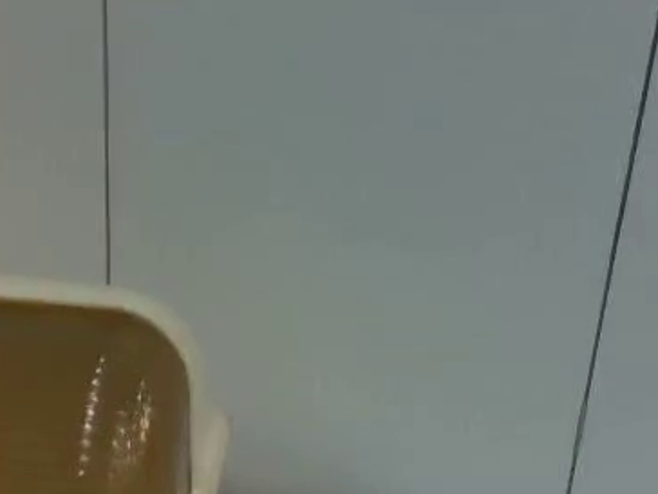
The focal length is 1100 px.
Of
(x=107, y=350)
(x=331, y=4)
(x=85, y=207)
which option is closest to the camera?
(x=107, y=350)

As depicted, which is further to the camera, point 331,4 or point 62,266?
point 62,266

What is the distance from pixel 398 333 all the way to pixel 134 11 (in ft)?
1.00

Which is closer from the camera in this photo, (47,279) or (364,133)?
(364,133)

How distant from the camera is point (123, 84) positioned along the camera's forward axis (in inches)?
32.36

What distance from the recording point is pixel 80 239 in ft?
2.91

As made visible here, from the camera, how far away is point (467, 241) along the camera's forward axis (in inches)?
31.69

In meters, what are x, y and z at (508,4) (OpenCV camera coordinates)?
(0.119, -0.159, 0.746)

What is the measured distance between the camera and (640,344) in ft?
2.66

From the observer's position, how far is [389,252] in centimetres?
81.9

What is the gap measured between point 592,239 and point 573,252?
0.051ft

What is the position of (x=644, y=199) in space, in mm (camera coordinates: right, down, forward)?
(218, -32, 770)

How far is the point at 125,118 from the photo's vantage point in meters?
0.83

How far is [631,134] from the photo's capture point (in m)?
0.76

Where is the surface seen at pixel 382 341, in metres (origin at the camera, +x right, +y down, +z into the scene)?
(0.041, 0.073, 0.848)

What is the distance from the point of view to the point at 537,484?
872 mm

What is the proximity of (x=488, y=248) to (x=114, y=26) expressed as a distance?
0.31 m

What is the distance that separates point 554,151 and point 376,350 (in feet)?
0.67

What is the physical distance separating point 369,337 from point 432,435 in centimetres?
9.8

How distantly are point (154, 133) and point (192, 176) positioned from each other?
42 millimetres

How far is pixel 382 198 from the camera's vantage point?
804 millimetres

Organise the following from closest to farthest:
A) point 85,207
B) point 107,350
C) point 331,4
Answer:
point 107,350, point 331,4, point 85,207

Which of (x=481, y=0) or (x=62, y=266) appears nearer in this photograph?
(x=481, y=0)
